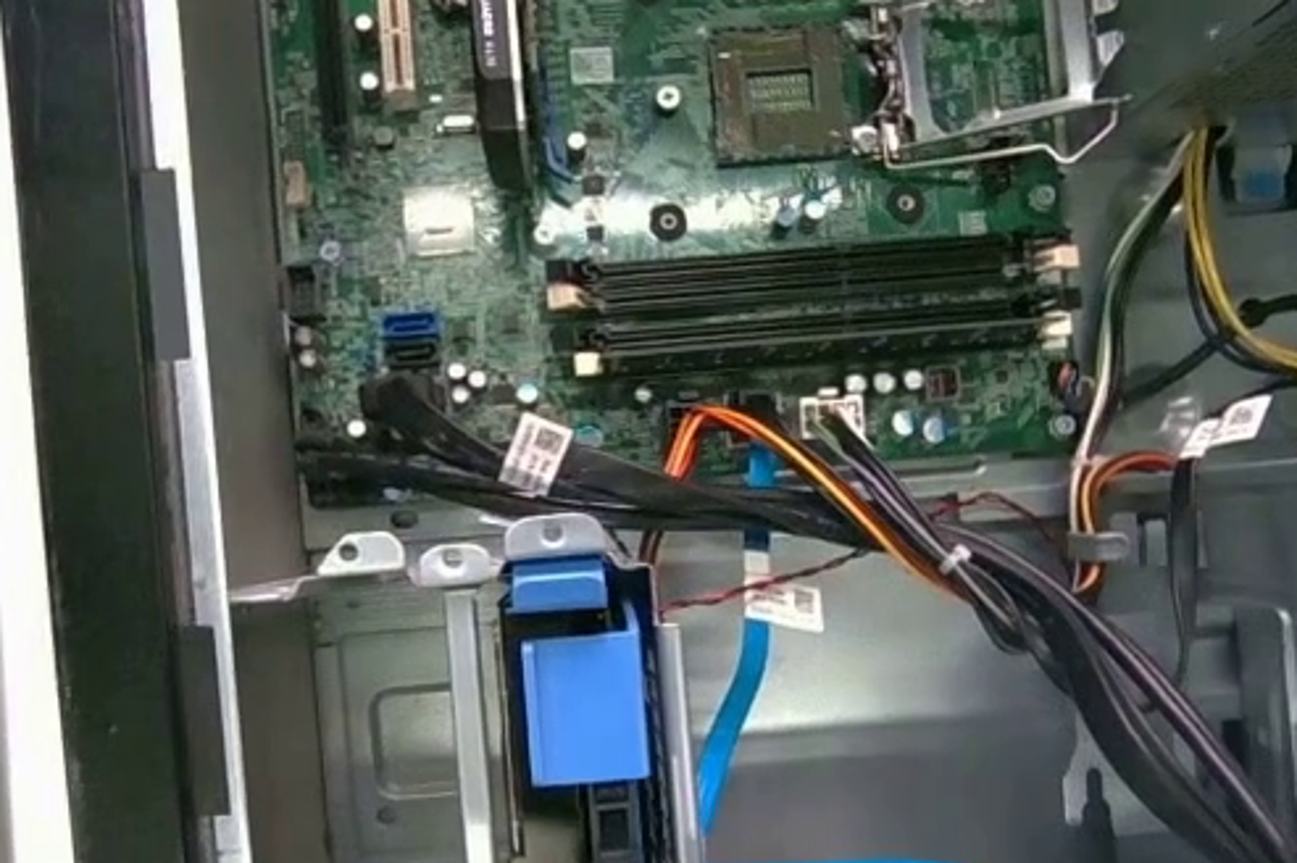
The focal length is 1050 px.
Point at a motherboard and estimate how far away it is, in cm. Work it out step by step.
Pixel: (593, 193)
Edge pixels: (282, 177), (1058, 177)
Size in the image = 1058 − 282 = 776 px
Real size ≈ 24.2 cm
Depth = focal length × real size ÷ size in the image = 1050 × 24.2 ÷ 776 = 32.7 cm
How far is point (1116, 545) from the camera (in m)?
0.30
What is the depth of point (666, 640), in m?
0.20
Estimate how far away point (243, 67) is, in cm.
30.1
